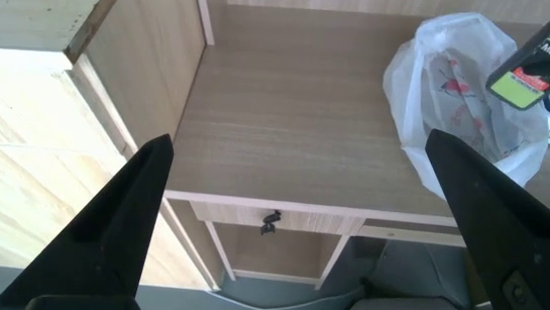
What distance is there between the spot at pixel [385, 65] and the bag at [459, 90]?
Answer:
139 millimetres
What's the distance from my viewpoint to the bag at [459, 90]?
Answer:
605 millimetres
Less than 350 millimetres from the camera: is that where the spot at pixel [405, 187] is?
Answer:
No
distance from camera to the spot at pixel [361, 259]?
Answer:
1145 millimetres
